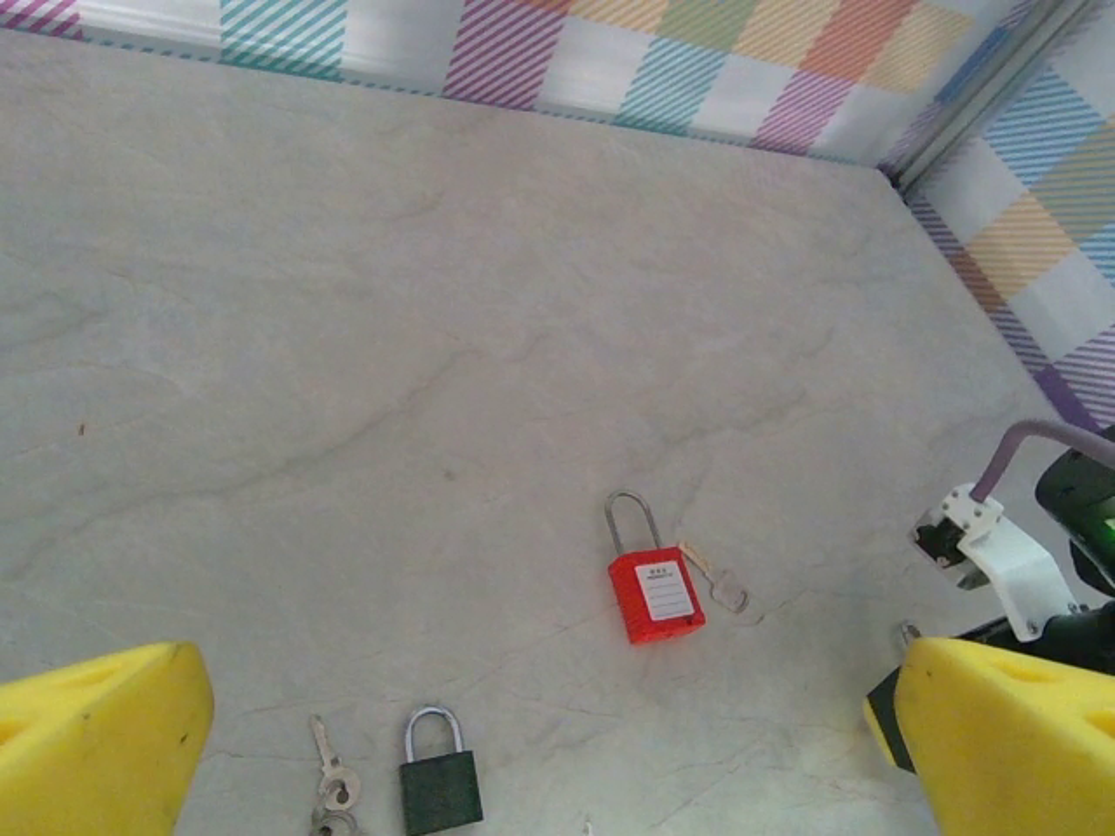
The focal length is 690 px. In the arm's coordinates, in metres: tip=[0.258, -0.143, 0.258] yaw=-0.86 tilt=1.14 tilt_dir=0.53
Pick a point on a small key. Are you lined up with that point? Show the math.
Small key: pixel (338, 788)
Going straight down, the gripper lands: below the picture
Error right in the picture ≈ -0.001 m
Error up in the picture ≈ 0.022 m
Picture right, in the arm's axes = (cos(yaw), sin(yaw)) = (cos(-0.86), sin(-0.86)) = (0.652, -0.758)
Picture up, in the arm's axes = (-sin(yaw), cos(yaw)) = (0.758, 0.652)
Move = error right * picture right + error up * picture up = -0.001 * (0.652, -0.758) + 0.022 * (0.758, 0.652) = (0.016, 0.015) m
Goal = tip + move = (0.258, -0.143) + (0.016, 0.015) = (0.274, -0.128) m
Distance to move = sqrt(0.016^2 + 0.015^2) = 0.022 m
Lined up (within 0.02 m)? 0.022 >= 0.02, so no
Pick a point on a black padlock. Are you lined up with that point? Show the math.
Black padlock: pixel (439, 784)
Going straight down, the gripper lands: below the picture
Error right in the picture ≈ 0.039 m
Error up in the picture ≈ 0.024 m
Picture right, in the arm's axes = (cos(yaw), sin(yaw)) = (cos(-0.86), sin(-0.86)) = (0.652, -0.758)
Picture up, in the arm's axes = (-sin(yaw), cos(yaw)) = (0.758, 0.652)
Move = error right * picture right + error up * picture up = 0.039 * (0.652, -0.758) + 0.024 * (0.758, 0.652) = (0.044, -0.014) m
Goal = tip + move = (0.258, -0.143) + (0.044, -0.014) = (0.302, -0.157) m
Distance to move = sqrt(0.044^2 + (-0.014)^2) = 0.046 m
Lined up (within 0.02 m)? 0.046 >= 0.02, so no
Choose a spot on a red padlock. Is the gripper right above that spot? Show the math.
Red padlock: pixel (655, 596)
Going straight down, the gripper lands: below the picture
Error right in the picture ≈ 0.144 m
Error up in the picture ≈ 0.117 m
Picture right, in the arm's axes = (cos(yaw), sin(yaw)) = (cos(-0.86), sin(-0.86)) = (0.652, -0.758)
Picture up, in the arm's axes = (-sin(yaw), cos(yaw)) = (0.758, 0.652)
Move = error right * picture right + error up * picture up = 0.144 * (0.652, -0.758) + 0.117 * (0.758, 0.652) = (0.183, -0.033) m
Goal = tip + move = (0.258, -0.143) + (0.183, -0.033) = (0.441, -0.176) m
Distance to move = sqrt(0.183^2 + (-0.033)^2) = 0.186 m
Lined up (within 0.02 m)? 0.186 >= 0.02, so no
